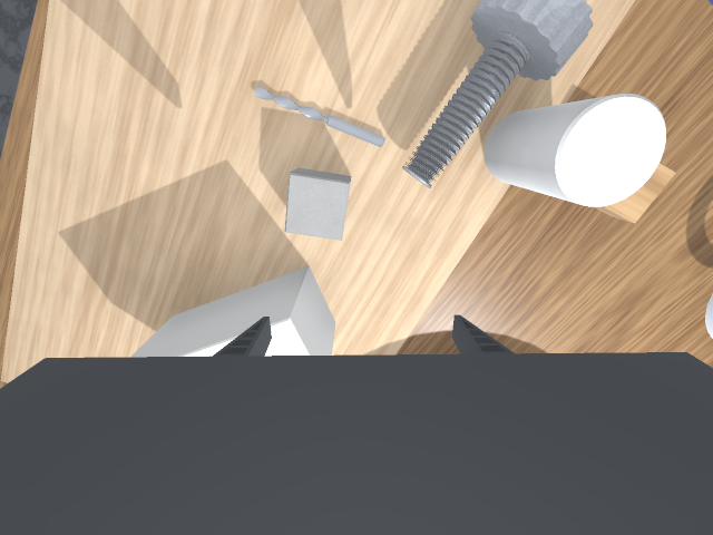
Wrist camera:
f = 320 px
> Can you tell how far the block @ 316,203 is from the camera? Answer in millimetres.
about 169 mm
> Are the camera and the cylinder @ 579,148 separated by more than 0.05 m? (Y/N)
Y
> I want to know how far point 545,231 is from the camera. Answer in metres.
about 0.207 m
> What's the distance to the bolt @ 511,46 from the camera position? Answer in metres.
about 0.143 m
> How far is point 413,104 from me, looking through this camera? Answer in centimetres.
about 18.0 cm
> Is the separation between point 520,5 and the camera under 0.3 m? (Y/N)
Y
